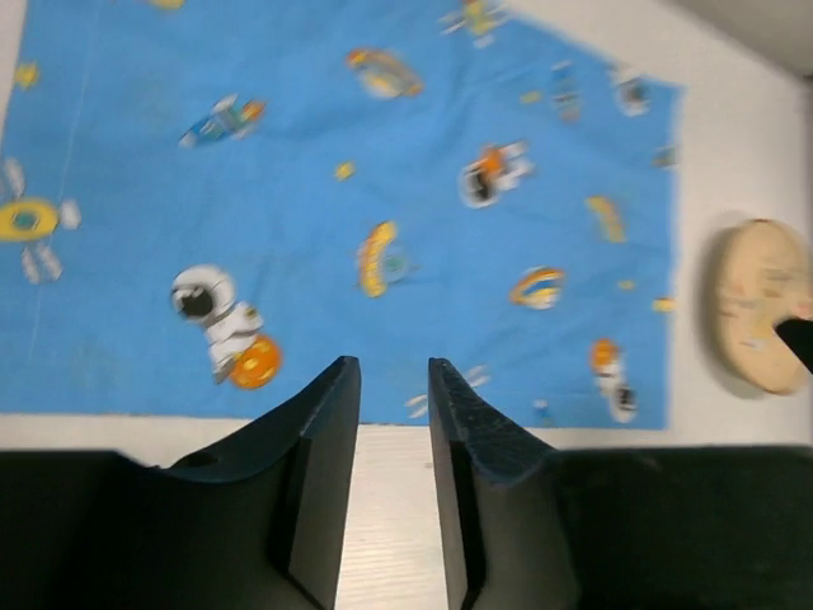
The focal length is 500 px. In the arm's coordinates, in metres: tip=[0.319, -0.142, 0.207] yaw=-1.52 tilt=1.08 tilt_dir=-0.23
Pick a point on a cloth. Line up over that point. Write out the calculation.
Cloth: pixel (258, 191)
Where the gripper would land: (263, 371)
Gap right in the image ≈ -0.008 m
Gap up in the image ≈ 0.117 m
Image right, in the arm's axes = (cos(yaw), sin(yaw)) = (cos(-1.52), sin(-1.52)) = (0.051, -0.999)
Image up, in the arm's axes = (-sin(yaw), cos(yaw)) = (0.999, 0.051)
Move = gap right × image right + gap up × image up = -0.008 × (0.051, -0.999) + 0.117 × (0.999, 0.051) = (0.116, 0.014) m
New position = tip + move = (0.319, -0.142) + (0.116, 0.014) = (0.435, -0.128) m
Length of the move = √(0.116² + 0.014²) = 0.117 m
Lined up before moving (within 0.02 m)? 0.117 ≥ 0.02, so no
